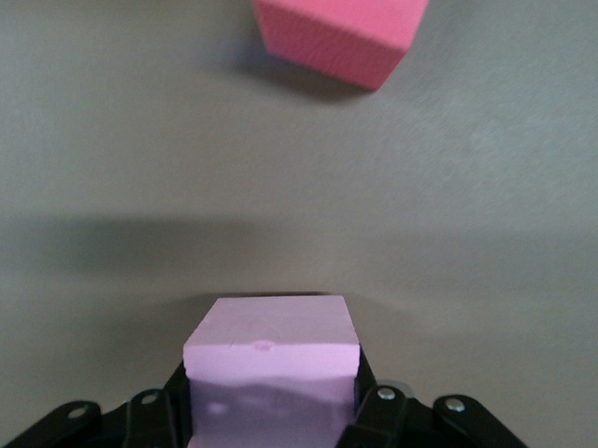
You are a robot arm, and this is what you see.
[request] Say the depth of the spot at (x=203, y=369). Measure in centimetres. Leave out the unit.
[reply] 12.2
[request] Say the depth of the spot at (x=282, y=121). Measure in centimetres. Leave out the unit.
[reply] 18.8
[request] Say the depth of the spot at (x=446, y=107). Measure in centimetres. Leave out the unit.
[reply] 18.6
[request] Say the depth of the spot at (x=79, y=63). Measure in centimetres. Leave out the unit.
[reply] 18.9
[request] Say the depth of the spot at (x=577, y=148). Measure in centimetres. Leave out the unit.
[reply] 18.6
[request] Say the depth of the spot at (x=280, y=258). Measure in centimetres. Leave out the unit.
[reply] 19.8
[request] Taking depth into account, what's the distance between the spot at (x=282, y=121) and the spot at (x=577, y=148)? Measure in centimetres. Leave out the unit.
[reply] 15.4
[request] Tell me if the spot at (x=454, y=151) is beyond 10 centimeters from the camera. Return a boolean.
[reply] true
